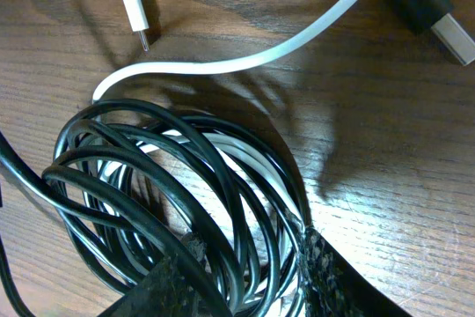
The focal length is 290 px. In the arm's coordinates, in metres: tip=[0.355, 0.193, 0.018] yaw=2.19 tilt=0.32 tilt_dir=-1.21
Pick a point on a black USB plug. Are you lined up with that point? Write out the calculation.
Black USB plug: at (425, 13)
Spot straight below the gripper: (244, 262)
Error right in the image: about 0.043 m
Error up in the image: about 0.075 m
Image right, in the arm's axes = (cos(yaw), sin(yaw)) = (cos(2.19), sin(2.19)) = (-0.580, 0.814)
Image up, in the arm's axes = (-sin(yaw), cos(yaw)) = (-0.814, -0.580)
Move = error right * image right + error up * image up = 0.043 * (-0.580, 0.814) + 0.075 * (-0.814, -0.580) = (-0.086, -0.008) m
New position = tip + move = (0.355, 0.193) + (-0.086, -0.008) = (0.269, 0.185) m
Length of the move = sqrt((-0.086)^2 + (-0.008)^2) = 0.086 m
Lined up (within 0.02 m)? 0.086 >= 0.02, so no
